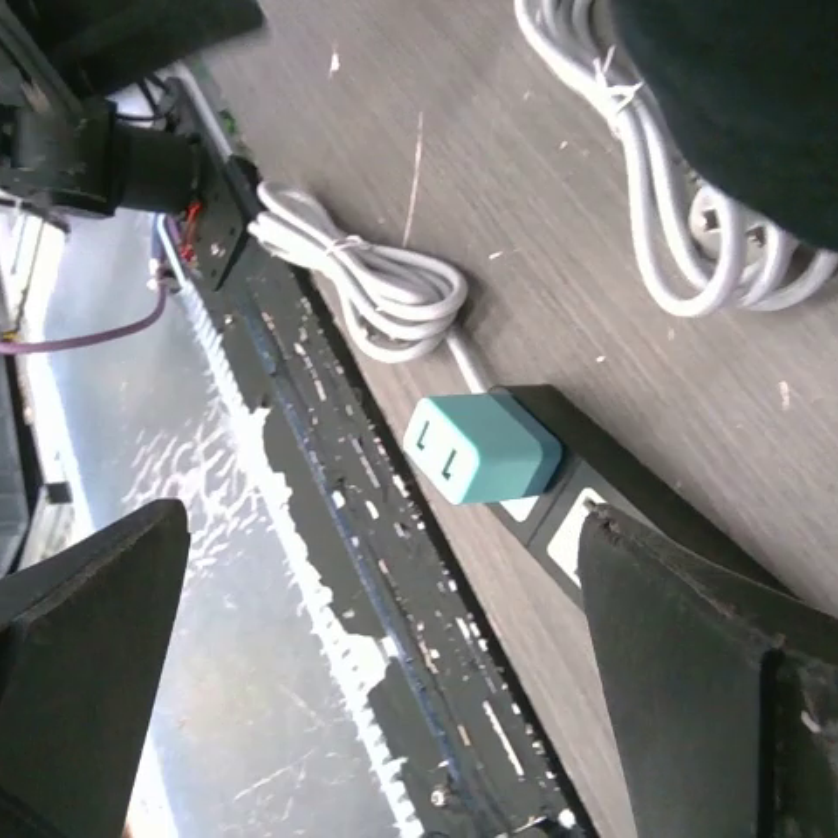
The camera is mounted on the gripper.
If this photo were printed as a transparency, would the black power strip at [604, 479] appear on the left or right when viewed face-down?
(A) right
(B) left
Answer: B
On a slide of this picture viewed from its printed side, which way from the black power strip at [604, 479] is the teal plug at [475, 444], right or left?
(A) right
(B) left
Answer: B
